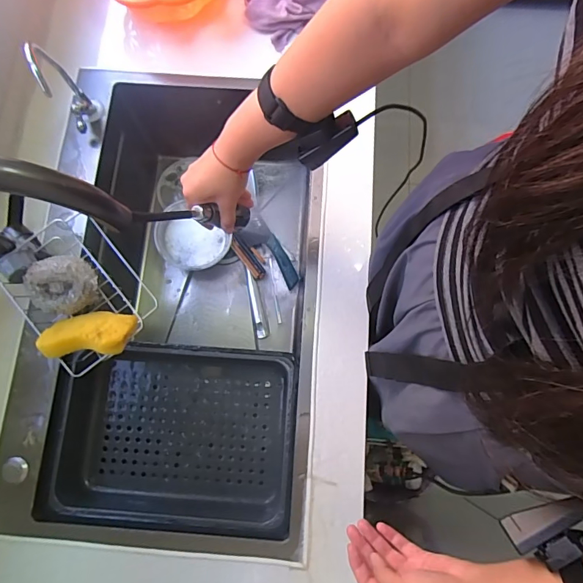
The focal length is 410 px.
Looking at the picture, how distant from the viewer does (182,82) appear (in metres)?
0.72

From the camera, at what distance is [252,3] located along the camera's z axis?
0.71m

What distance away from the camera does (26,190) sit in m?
0.33

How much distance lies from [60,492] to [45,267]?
14.06 inches

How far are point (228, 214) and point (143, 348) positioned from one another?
0.25 metres

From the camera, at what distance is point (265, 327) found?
2.701 ft

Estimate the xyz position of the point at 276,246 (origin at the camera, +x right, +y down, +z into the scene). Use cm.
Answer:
(-3.1, -9.2, 85.1)

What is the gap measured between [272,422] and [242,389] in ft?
0.24

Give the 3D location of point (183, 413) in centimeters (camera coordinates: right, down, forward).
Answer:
(-17.6, 19.8, 67.4)

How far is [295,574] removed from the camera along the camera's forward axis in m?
0.55

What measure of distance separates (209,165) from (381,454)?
0.86 metres

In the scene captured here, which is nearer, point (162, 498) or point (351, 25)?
point (351, 25)

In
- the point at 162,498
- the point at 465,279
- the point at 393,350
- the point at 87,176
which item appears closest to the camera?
the point at 465,279

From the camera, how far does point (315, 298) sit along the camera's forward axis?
25.31 inches

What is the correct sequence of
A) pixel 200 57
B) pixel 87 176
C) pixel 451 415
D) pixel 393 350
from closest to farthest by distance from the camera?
1. pixel 451 415
2. pixel 393 350
3. pixel 87 176
4. pixel 200 57

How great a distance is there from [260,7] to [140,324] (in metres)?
0.58

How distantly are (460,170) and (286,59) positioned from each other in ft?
0.62

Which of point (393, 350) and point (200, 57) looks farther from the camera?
point (200, 57)

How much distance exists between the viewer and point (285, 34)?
72.7 centimetres

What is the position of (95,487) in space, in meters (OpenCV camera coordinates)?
(-0.302, 0.302, 0.638)

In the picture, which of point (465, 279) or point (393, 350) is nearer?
point (465, 279)

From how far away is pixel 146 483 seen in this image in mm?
646

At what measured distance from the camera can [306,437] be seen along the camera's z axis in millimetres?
589
